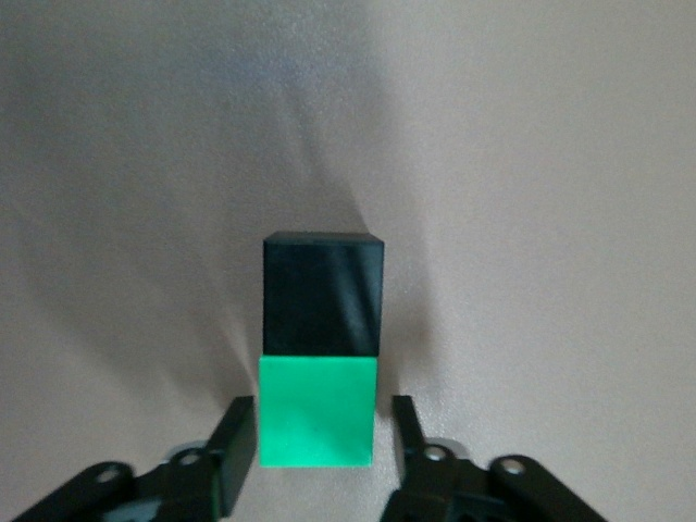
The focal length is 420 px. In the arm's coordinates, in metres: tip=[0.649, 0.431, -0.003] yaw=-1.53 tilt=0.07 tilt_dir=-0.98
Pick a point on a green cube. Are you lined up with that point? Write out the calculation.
Green cube: at (317, 414)
Going straight down, the gripper lands at: (322, 415)
Gap right in the picture ≈ -0.001 m
Gap up in the picture ≈ 0.020 m
Picture right, in the arm's axes = (cos(yaw), sin(yaw)) = (cos(-1.53), sin(-1.53)) = (0.041, -0.999)
Picture up, in the arm's axes = (-sin(yaw), cos(yaw)) = (0.999, 0.041)
Move = gap right · picture right + gap up · picture up = -0.001 · (0.041, -0.999) + 0.020 · (0.999, 0.041) = (0.020, 0.002) m
Target = tip + move = (0.649, 0.431) + (0.020, 0.002) = (0.669, 0.433) m
Distance to move = √(0.020² + 0.002²) = 0.02010 m
Lined up (within 0.02 m)? 0.02010 ≥ 0.02, so no
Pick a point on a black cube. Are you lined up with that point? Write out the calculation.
Black cube: at (323, 293)
Going straight down, the gripper lands at: (322, 415)
Gap right in the picture ≈ 0.001 m
Gap up in the picture ≈ 0.054 m
Picture right, in the arm's axes = (cos(yaw), sin(yaw)) = (cos(-1.53), sin(-1.53)) = (0.041, -0.999)
Picture up, in the arm's axes = (-sin(yaw), cos(yaw)) = (0.999, 0.041)
Move = gap right · picture right + gap up · picture up = 0.001 · (0.041, -0.999) + 0.054 · (0.999, 0.041) = (0.054, 0.001) m
Target = tip + move = (0.649, 0.431) + (0.054, 0.001) = (0.703, 0.432) m
Distance to move = √(0.054² + 0.001²) = 0.054 m
Lined up (within 0.02 m)? 0.054 ≥ 0.02, so no
